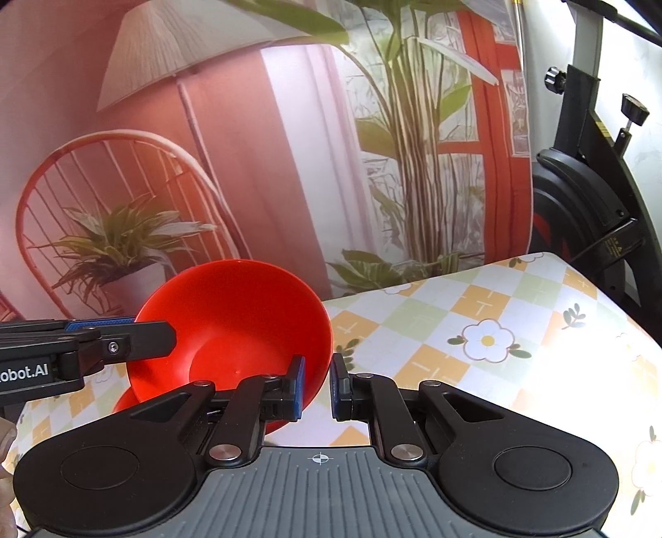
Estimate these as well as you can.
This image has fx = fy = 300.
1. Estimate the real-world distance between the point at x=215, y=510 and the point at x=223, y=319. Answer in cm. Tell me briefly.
The distance is about 15.9 centimetres.
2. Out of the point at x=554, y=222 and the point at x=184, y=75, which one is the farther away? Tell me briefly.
The point at x=554, y=222.
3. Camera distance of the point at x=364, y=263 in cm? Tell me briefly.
Looks like 51.8 centimetres.
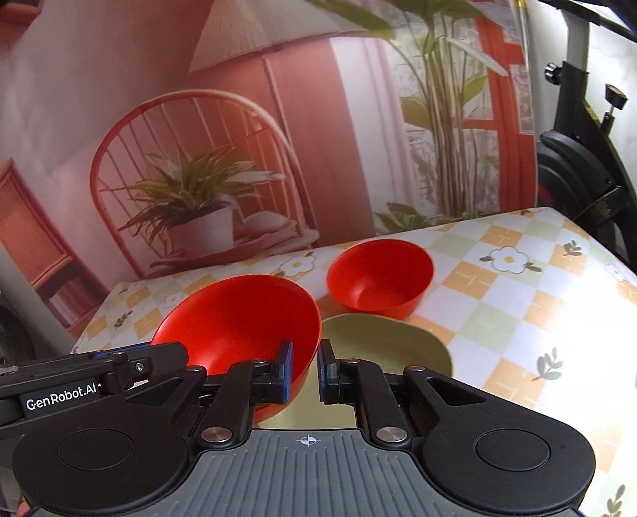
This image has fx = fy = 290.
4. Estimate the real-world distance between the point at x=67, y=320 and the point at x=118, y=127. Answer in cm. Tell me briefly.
The distance is about 57.8 centimetres.
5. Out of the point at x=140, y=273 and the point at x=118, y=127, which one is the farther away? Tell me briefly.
The point at x=140, y=273.
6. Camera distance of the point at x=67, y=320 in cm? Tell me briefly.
Looks like 64.8 centimetres.
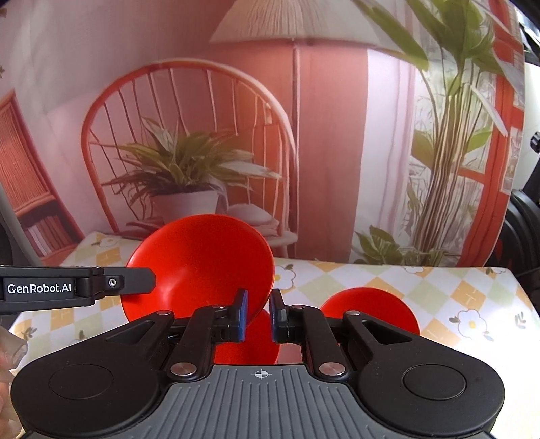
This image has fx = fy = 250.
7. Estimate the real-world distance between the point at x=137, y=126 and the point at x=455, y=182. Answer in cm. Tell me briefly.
The distance is about 61.1 centimetres.
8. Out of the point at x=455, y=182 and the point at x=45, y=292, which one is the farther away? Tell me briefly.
The point at x=455, y=182.
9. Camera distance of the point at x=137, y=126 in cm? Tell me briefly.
Looks like 37.5 centimetres.
